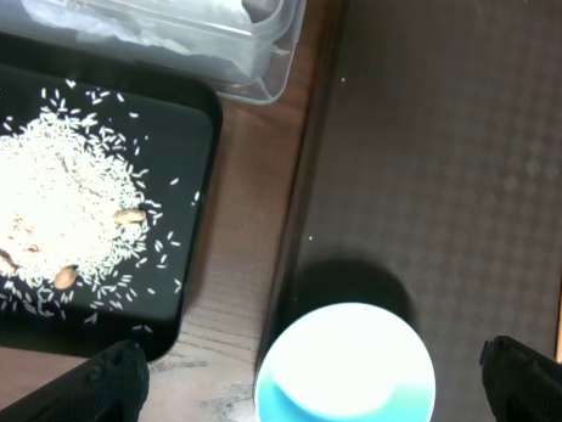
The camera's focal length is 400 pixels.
From the fingertips, how far forward (along the gripper axis) is the light blue bowl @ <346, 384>?
A: 3 in B: 2 in C: 9 in D: 6 in
D
Which way should you move, and how far in each direction, so you point directly at the light blue bowl?
A: left by 1 in; down by 7 in B: right by 1 in; down by 7 in C: left by 1 in; up by 7 in D: right by 1 in; up by 7 in
B
to get to the black tray @ <1, 66>, which way does the gripper go and how far on each axis
A: left by 8 in; down by 2 in; forward by 9 in B: right by 8 in; down by 2 in; forward by 9 in C: right by 8 in; up by 2 in; forward by 9 in D: left by 8 in; up by 2 in; forward by 9 in
D
What's the distance to the dark brown serving tray @ <428, 217> from the camera position?
A: 5 in B: 12 in C: 8 in
B
Where does the dark brown serving tray @ <428, 217> sit, left or right, with respect to the gripper?
A: left B: right
B
